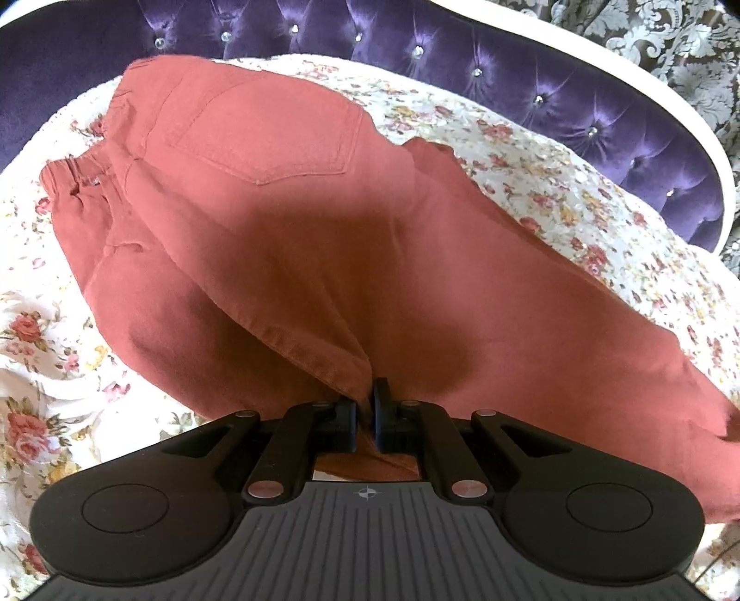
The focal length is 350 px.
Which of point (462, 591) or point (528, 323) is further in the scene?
point (528, 323)

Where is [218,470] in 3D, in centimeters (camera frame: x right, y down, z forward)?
(-3.2, 3.4, 6.3)

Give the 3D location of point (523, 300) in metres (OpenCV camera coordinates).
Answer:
(0.085, -0.006, 0.172)

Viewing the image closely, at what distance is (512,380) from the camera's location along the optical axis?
155 millimetres

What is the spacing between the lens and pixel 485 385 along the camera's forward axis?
15.3cm

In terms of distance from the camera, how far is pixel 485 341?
0.162 meters

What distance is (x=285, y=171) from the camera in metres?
0.157

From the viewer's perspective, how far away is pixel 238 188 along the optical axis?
15.3 cm

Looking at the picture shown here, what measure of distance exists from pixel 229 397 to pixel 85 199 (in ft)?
0.606

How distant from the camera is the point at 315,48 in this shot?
399 millimetres

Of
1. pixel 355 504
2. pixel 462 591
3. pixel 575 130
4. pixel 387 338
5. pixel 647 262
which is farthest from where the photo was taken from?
pixel 575 130

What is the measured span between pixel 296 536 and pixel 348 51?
0.552m

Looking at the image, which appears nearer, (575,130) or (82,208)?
(82,208)

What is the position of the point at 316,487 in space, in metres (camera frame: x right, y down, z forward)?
(-0.010, 0.034, 0.061)

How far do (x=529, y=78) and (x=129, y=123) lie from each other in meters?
0.482

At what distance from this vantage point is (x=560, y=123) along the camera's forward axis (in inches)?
15.32

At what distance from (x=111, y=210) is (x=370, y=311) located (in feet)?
0.572

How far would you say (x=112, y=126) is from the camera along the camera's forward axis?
0.178 m

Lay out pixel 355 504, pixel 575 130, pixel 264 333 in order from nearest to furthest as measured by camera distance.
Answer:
1. pixel 355 504
2. pixel 264 333
3. pixel 575 130

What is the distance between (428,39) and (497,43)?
10.1 centimetres

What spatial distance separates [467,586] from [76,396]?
0.612ft

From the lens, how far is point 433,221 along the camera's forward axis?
7.05 inches

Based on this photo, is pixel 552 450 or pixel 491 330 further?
pixel 491 330
